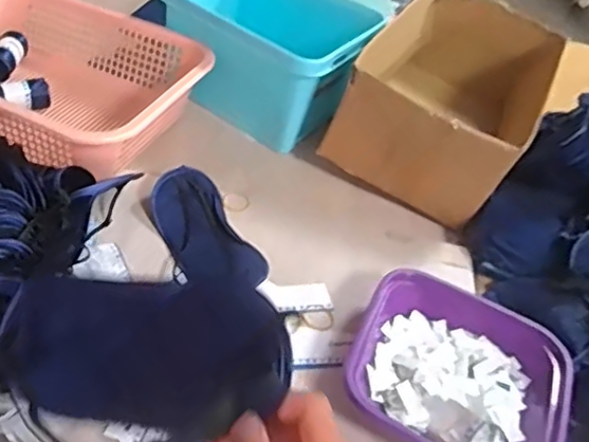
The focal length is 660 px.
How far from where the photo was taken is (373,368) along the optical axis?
0.671m

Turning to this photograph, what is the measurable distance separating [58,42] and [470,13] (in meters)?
0.622

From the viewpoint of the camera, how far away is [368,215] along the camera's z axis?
85.1 centimetres

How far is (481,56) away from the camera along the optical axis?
1077 millimetres

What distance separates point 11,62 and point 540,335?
2.428ft

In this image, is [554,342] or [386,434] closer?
[386,434]

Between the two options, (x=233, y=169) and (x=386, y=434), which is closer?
(x=386, y=434)

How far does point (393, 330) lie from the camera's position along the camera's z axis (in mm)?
710

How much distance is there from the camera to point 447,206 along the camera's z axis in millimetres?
860

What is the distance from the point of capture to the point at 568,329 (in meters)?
0.759

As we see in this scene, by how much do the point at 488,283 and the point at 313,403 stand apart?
520 mm

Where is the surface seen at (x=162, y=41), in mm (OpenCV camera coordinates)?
(-190, -260, 920)

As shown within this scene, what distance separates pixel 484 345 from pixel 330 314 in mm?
150

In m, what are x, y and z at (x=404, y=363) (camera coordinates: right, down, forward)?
(0.099, 0.135, 0.687)

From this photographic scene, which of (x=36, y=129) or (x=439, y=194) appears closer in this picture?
(x=36, y=129)

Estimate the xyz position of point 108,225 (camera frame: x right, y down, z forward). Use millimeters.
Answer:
(-214, 6, 736)

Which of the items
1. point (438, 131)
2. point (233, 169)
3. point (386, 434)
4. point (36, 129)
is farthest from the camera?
point (233, 169)

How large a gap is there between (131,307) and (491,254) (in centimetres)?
55.2

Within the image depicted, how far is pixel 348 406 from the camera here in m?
0.658

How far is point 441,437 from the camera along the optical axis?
0.618 metres

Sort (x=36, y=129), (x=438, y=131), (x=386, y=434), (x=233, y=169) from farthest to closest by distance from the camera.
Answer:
(x=233, y=169) > (x=438, y=131) > (x=36, y=129) > (x=386, y=434)

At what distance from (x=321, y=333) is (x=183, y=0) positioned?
48.8 cm

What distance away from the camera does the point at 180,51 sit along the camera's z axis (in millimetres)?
905
